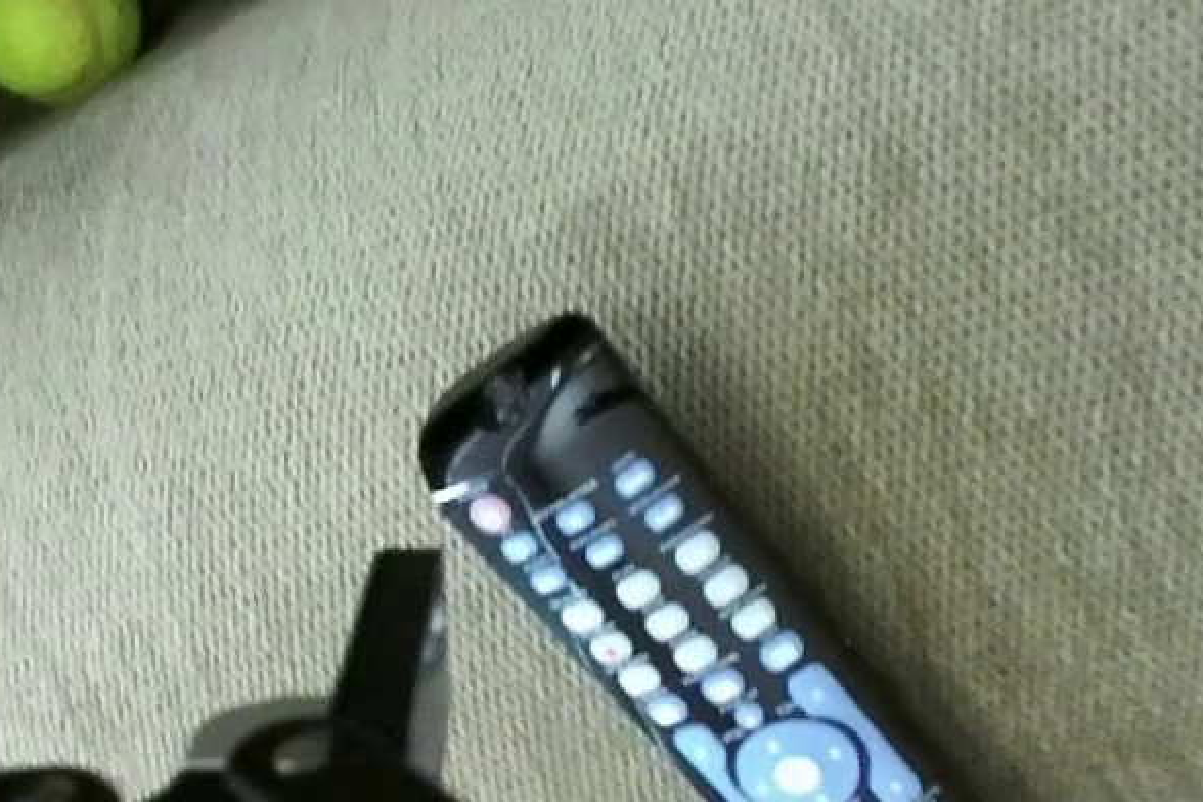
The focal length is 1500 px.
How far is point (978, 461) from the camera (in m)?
0.306
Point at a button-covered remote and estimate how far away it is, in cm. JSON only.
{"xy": [567, 481], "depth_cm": 28.4}
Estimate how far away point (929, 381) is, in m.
0.304
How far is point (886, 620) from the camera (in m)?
0.322
